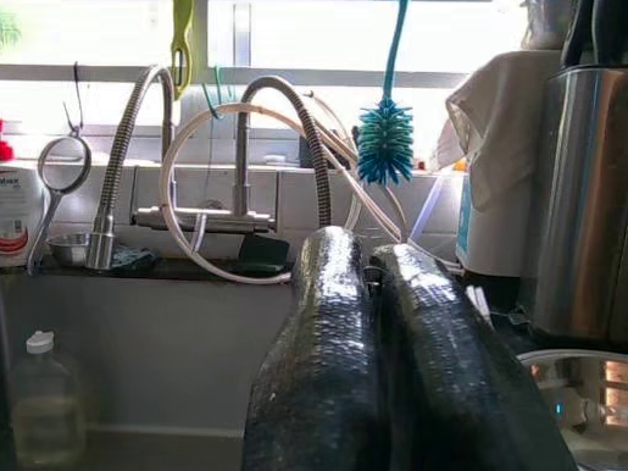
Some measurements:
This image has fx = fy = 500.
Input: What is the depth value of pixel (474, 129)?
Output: 56.3 centimeters
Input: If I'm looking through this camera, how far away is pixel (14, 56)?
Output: 70.7 centimeters
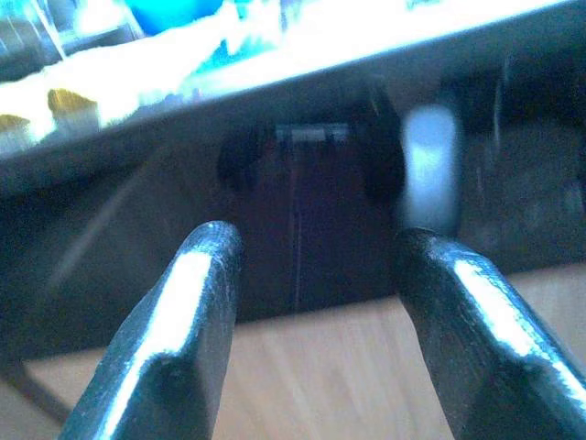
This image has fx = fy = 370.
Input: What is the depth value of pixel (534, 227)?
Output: 13.2 centimeters
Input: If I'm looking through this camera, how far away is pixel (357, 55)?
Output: 10.1 centimeters
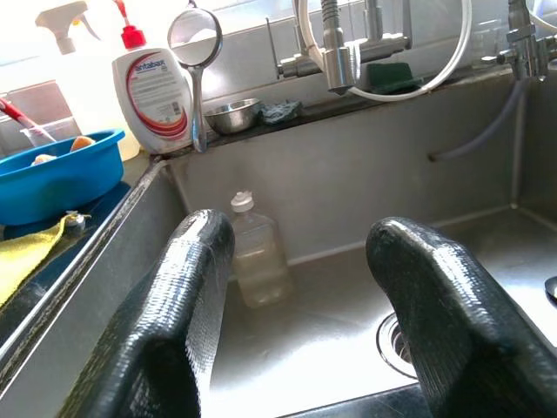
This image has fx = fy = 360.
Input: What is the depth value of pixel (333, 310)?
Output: 48.8 centimeters
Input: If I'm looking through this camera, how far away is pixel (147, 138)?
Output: 47.8 centimeters
